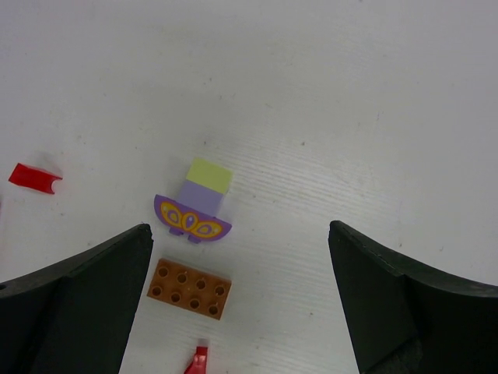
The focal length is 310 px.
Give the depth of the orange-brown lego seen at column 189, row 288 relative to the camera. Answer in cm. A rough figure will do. The orange-brown lego seen at column 189, row 288 sits about 25 centimetres away.
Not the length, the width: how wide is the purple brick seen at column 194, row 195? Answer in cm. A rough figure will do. Just about 2 centimetres.
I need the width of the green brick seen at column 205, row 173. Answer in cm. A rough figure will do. I'd estimate 2 centimetres.
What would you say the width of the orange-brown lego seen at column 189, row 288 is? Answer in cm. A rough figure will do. Just about 3 centimetres.
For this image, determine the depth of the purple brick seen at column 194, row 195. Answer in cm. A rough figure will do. I'd estimate 24 centimetres.
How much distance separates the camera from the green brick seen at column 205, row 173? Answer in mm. Its depth is about 238 millimetres.
